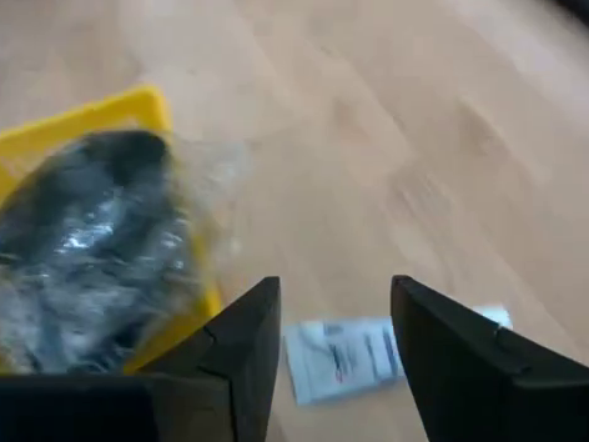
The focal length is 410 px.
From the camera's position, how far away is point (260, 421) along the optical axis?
0.078 m

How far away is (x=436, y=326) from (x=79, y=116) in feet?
0.669

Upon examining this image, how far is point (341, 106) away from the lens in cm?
27.2

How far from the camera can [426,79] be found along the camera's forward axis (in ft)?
0.913

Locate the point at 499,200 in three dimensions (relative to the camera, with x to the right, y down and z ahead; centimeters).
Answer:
(11.7, -1.2, 22.9)

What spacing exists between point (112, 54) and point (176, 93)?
74mm

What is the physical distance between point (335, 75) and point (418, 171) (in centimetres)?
9.7

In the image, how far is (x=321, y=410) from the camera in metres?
0.184

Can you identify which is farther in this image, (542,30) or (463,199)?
(542,30)

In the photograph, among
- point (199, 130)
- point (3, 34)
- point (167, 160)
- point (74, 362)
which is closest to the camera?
point (74, 362)

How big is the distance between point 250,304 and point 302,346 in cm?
11.5

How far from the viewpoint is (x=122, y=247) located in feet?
0.476

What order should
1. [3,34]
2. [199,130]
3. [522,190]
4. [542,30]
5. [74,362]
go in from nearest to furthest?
1. [74,362]
2. [522,190]
3. [199,130]
4. [542,30]
5. [3,34]

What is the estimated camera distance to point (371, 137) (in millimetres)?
257

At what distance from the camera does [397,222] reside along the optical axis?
0.227 metres

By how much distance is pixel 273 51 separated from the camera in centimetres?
30.3

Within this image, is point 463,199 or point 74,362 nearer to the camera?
point 74,362

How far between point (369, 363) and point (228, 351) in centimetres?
13.0

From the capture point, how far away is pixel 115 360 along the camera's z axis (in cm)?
13.6

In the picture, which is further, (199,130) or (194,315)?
(199,130)

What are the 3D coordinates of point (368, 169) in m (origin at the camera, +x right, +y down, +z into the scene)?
(0.045, -0.031, 0.246)

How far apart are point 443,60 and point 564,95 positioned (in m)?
0.081

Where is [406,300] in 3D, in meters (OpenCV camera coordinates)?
(0.026, 0.018, 0.093)
